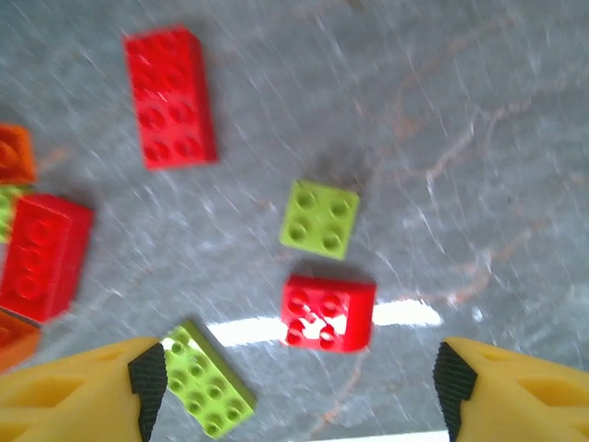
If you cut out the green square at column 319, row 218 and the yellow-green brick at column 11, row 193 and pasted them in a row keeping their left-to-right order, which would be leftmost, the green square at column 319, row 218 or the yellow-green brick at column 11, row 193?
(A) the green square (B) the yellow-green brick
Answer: B
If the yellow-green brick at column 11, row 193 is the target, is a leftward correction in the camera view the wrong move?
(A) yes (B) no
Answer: B
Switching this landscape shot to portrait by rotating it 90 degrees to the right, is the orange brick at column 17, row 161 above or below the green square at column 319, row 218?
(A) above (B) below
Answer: A
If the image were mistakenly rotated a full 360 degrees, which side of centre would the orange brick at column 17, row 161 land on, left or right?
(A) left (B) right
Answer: A
